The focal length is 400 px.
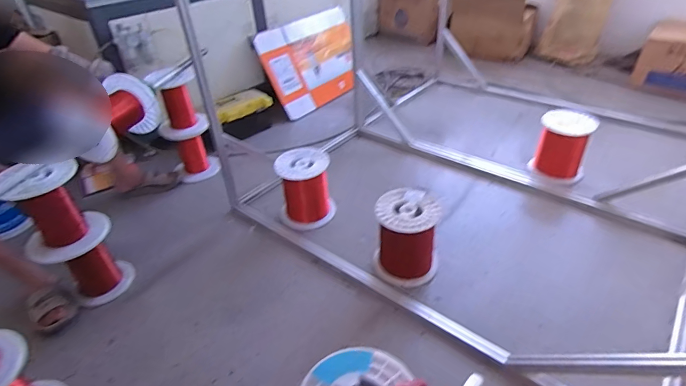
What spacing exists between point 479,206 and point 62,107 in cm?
141.6

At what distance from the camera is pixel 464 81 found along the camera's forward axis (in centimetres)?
244.2

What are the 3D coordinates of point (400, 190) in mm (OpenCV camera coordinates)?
(181, -8, 1261)

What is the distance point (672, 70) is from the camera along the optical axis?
2.14 meters

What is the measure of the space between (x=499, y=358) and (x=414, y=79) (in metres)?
1.89

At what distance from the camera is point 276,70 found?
85.78 inches

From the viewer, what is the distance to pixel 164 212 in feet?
5.42

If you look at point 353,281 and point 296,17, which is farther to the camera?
point 296,17

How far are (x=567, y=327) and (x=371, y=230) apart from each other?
67.3 cm

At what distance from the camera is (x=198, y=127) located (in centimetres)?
174.2

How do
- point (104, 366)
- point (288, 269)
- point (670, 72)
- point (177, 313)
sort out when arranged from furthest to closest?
point (670, 72)
point (288, 269)
point (177, 313)
point (104, 366)

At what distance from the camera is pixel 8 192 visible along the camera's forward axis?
3.430 ft

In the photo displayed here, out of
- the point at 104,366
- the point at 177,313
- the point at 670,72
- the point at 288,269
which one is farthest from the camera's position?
the point at 670,72

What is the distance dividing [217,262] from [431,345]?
2.505ft

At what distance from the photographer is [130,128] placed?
4.335ft

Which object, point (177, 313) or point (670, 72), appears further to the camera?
point (670, 72)

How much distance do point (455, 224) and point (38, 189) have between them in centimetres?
127.7

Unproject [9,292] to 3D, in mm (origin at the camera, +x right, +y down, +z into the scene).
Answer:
(-1025, 307, 1236)

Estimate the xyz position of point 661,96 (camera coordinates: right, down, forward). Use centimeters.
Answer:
(173.4, -52.4, 218.9)

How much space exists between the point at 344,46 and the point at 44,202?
187.3 centimetres

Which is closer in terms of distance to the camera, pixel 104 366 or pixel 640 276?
pixel 104 366

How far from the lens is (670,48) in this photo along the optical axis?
83.27 inches

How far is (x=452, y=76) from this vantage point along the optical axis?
2.50 metres
